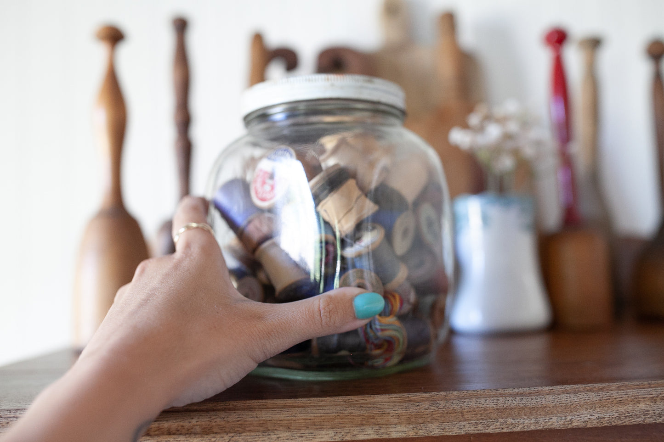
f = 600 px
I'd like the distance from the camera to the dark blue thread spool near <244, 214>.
Roughly 346 mm
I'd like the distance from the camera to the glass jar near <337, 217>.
Roughly 323 mm
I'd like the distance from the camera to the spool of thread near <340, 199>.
Roughly 324 mm
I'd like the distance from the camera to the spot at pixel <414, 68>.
Roughly 615 mm
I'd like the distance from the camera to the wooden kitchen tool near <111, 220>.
Roughly 450 mm
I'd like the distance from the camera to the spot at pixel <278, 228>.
Roughly 331 mm
